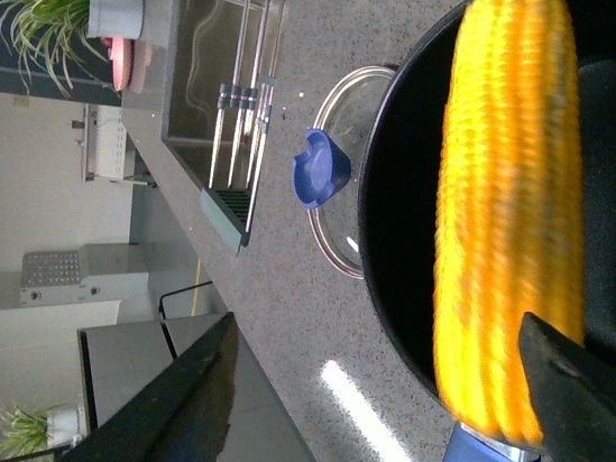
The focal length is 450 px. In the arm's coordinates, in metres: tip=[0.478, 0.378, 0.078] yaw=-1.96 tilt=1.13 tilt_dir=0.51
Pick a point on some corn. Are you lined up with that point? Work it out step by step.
Corn: at (509, 257)
Spot straight below the gripper: (550, 307)
Gap right in the picture ≈ -0.008 m
Gap up in the picture ≈ 0.015 m
Picture right, in the arm's axes = (cos(yaw), sin(yaw)) = (cos(-1.96), sin(-1.96)) = (-0.379, -0.925)
Picture up, in the arm's axes = (-sin(yaw), cos(yaw)) = (0.925, -0.379)
Move = gap right * picture right + gap up * picture up = -0.008 * (-0.379, -0.925) + 0.015 * (0.925, -0.379) = (0.017, 0.002) m
Target = tip + move = (0.478, 0.378) + (0.017, 0.002) = (0.495, 0.380) m
Distance to move = sqrt(0.017^2 + 0.002^2) = 0.017 m
Lined up (within 0.02 m)? 0.017 < 0.02, so yes
